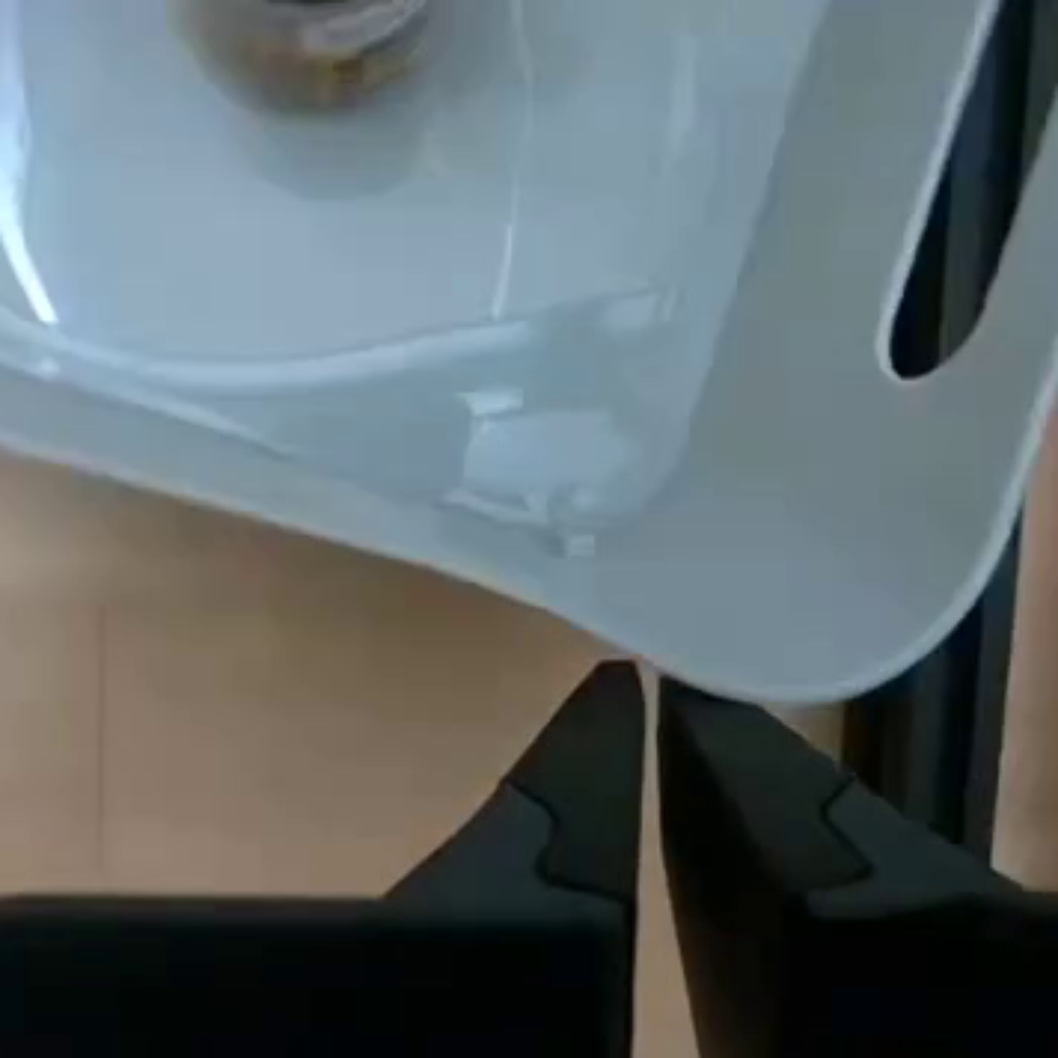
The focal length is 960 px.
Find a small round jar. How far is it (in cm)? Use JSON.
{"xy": [319, 46], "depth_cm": 14.4}
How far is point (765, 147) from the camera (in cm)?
16.3
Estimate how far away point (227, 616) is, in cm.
15.8
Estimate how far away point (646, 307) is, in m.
0.163
